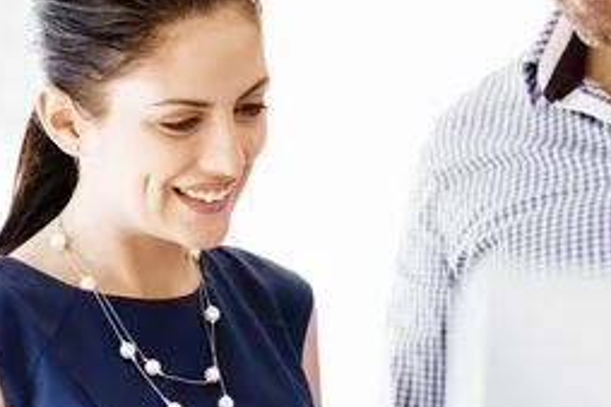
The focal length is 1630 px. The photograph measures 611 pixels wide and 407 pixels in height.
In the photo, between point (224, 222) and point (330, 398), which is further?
point (330, 398)

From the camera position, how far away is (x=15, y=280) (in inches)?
69.6

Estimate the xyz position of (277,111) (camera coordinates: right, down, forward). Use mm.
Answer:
(-66, -220, 3941)

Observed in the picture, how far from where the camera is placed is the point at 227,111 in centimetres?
177

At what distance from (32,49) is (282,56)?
2055 mm

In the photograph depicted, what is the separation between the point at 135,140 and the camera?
1.76 m

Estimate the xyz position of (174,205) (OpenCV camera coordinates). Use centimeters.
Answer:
(-14, 0, 177)

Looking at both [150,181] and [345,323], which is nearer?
[150,181]

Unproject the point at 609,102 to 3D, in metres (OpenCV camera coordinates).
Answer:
(0.36, -0.12, 1.90)

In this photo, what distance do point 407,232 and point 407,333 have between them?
0.46 ft

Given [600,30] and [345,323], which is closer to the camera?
[600,30]

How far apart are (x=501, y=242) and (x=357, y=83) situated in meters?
1.99

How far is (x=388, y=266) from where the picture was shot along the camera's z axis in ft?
12.5

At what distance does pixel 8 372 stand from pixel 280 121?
2292 millimetres

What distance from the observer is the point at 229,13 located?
5.95ft

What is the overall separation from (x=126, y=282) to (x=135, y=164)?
16cm

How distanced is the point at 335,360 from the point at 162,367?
2.04 metres

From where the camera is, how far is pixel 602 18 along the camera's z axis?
185 cm

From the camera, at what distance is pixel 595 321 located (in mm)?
859

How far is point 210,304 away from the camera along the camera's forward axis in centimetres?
194

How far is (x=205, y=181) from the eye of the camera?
1756 millimetres
